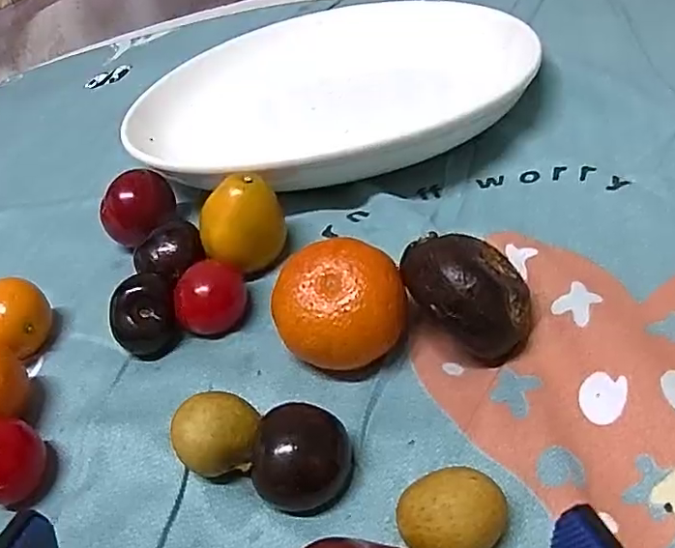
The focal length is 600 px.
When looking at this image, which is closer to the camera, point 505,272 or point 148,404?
point 505,272

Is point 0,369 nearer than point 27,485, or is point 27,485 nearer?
point 27,485

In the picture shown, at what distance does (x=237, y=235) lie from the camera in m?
0.24

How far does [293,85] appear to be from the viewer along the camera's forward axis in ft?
1.33

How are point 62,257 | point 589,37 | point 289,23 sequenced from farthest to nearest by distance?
point 289,23 > point 589,37 > point 62,257

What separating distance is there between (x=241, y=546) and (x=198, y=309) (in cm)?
9.8

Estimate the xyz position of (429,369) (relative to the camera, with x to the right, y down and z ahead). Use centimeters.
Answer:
(3.0, 3.1, 19.1)

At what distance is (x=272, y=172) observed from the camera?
0.26m

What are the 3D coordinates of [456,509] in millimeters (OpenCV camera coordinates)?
(29, 56, 133)

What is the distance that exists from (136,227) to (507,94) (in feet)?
0.62

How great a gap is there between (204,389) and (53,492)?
0.07m

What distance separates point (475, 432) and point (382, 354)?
0.136 ft

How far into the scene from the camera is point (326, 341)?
18.8 cm

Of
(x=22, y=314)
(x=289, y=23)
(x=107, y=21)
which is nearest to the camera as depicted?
(x=22, y=314)

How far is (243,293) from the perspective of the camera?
0.23 meters

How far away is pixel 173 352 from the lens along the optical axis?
0.23 metres

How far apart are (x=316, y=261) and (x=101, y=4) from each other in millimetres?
1210

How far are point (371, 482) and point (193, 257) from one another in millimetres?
131

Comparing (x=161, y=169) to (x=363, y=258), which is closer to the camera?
(x=363, y=258)

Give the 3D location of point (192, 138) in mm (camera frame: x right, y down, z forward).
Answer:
(-93, -90, 374)

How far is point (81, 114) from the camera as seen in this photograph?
1.600 ft

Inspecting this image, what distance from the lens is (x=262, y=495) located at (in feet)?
0.52

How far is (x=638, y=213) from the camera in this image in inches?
8.77
